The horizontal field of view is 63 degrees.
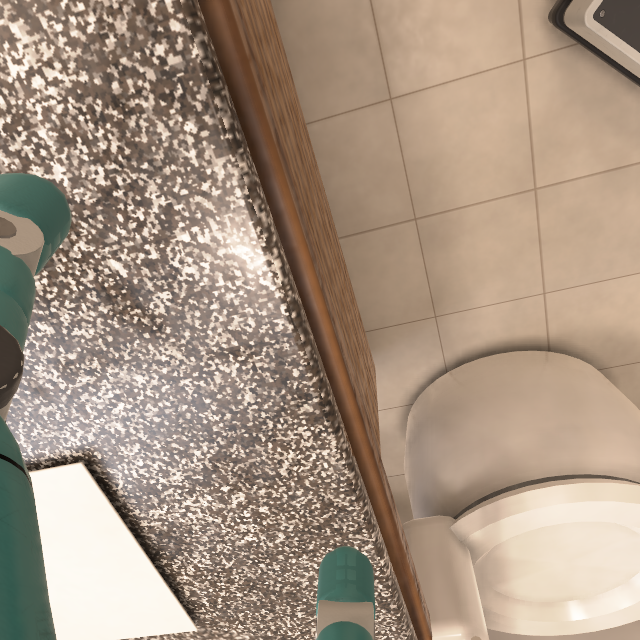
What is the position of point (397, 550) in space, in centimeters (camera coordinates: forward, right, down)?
(75.8, 11.3, 33.6)

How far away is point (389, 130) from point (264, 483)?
36.19 inches

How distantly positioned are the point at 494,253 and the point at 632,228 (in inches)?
13.55

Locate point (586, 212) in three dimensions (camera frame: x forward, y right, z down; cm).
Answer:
(131.9, 67.5, -27.2)

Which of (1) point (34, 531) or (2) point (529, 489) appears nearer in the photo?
(1) point (34, 531)

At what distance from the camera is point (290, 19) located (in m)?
1.140

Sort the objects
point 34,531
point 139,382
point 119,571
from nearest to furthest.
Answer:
point 34,531
point 139,382
point 119,571

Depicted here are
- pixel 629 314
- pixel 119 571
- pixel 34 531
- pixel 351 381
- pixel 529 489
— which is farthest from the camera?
pixel 629 314

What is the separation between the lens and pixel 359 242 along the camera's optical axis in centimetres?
139.3

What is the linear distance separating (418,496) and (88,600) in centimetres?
82.6

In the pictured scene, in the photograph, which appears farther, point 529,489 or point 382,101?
point 382,101

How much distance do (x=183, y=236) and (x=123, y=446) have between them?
291 mm

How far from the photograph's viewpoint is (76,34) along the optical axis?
0.405 m

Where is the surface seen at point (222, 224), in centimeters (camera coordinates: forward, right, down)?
(47.7, -8.9, -8.7)

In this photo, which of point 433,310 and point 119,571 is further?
point 433,310

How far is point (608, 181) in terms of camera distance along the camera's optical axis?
1278 mm

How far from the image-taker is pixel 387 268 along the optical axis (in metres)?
1.426

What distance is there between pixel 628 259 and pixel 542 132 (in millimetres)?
431

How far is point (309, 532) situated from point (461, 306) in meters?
0.943

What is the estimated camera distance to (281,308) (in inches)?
20.41

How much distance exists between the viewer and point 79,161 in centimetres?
45.5

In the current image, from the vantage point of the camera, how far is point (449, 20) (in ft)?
3.691

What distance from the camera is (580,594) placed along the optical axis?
4.106 feet
